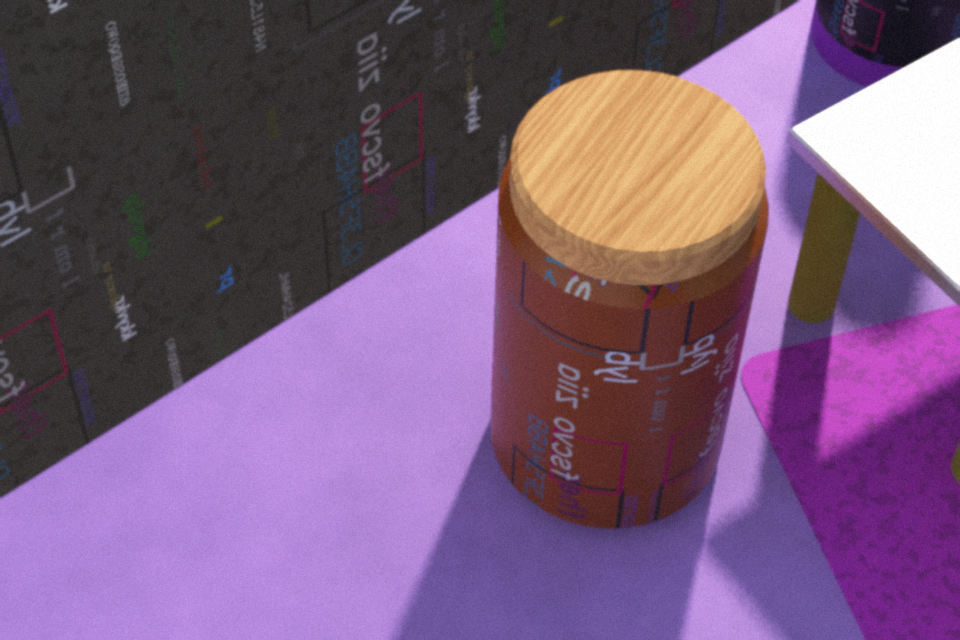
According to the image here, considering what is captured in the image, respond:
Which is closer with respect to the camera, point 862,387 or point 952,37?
point 862,387

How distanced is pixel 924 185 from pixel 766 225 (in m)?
0.079

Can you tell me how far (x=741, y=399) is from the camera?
70.5 centimetres

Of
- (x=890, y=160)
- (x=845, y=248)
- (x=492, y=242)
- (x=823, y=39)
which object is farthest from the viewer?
(x=823, y=39)

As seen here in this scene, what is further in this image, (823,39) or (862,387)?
(823,39)

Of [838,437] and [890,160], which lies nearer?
[890,160]

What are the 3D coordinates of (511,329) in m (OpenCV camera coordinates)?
(0.010, 0.003, 0.610)

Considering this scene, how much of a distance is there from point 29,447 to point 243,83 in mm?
228

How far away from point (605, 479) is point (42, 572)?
0.634 feet

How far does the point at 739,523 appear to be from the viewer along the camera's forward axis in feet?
2.208

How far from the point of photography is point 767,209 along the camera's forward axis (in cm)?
58.9

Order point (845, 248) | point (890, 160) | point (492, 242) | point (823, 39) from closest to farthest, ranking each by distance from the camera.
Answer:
1. point (890, 160)
2. point (845, 248)
3. point (492, 242)
4. point (823, 39)

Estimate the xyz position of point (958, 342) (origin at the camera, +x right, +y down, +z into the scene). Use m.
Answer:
(0.178, 0.008, 0.721)

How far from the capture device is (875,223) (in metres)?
0.632

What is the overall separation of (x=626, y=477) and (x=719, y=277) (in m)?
0.096

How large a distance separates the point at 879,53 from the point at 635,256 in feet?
0.900

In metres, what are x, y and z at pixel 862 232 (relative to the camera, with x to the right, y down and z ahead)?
(0.149, -0.034, 0.754)

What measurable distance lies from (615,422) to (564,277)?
65 millimetres

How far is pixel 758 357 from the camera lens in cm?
71.6

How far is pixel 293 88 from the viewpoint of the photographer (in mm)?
957

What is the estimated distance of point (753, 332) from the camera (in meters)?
0.723

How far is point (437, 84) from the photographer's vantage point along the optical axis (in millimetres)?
1038

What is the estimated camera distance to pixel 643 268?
0.556m
